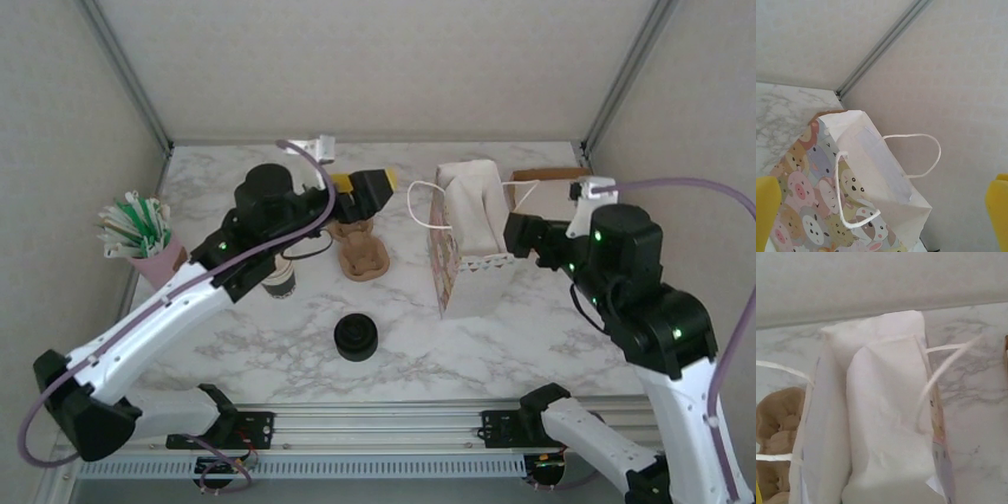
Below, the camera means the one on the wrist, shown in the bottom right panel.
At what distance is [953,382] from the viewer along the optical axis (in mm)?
574

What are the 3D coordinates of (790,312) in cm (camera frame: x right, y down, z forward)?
(-23.3, -16.9, 80.8)

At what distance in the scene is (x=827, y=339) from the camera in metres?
0.34

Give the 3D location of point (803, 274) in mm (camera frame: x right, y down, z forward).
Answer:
(-176, -234, 703)

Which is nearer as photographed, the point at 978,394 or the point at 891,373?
the point at 891,373

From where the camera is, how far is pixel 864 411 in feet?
1.07

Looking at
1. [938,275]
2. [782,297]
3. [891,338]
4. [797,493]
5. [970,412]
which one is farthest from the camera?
[782,297]

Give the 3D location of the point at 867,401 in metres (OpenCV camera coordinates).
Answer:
(-0.014, 0.025, 0.326)

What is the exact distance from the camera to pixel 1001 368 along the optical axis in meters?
0.56

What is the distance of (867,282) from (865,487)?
1.681 ft

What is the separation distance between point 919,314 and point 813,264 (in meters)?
0.45

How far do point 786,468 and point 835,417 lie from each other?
25.1 centimetres

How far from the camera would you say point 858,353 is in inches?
13.54

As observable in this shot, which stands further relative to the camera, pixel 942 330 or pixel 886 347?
pixel 942 330

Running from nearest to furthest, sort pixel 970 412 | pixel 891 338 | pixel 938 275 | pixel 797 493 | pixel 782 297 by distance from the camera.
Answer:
1. pixel 797 493
2. pixel 891 338
3. pixel 970 412
4. pixel 938 275
5. pixel 782 297

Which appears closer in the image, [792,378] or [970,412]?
[970,412]

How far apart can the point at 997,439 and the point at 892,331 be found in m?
0.28

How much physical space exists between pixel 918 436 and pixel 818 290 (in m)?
0.53

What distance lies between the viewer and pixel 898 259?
2.102 ft

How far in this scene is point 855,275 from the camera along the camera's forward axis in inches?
27.09

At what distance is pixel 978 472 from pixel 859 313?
1.599 feet

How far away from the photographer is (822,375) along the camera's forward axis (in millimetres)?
320

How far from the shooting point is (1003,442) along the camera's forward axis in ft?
1.57
